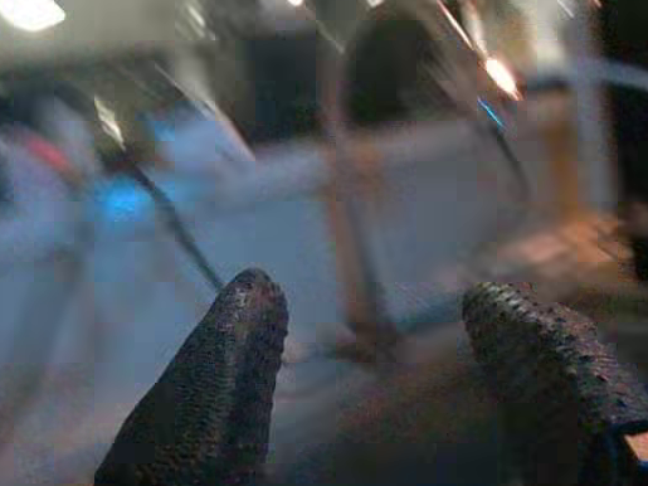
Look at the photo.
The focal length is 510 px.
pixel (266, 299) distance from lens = 94 millimetres
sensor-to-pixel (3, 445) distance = 417 millimetres
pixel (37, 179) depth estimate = 421 millimetres
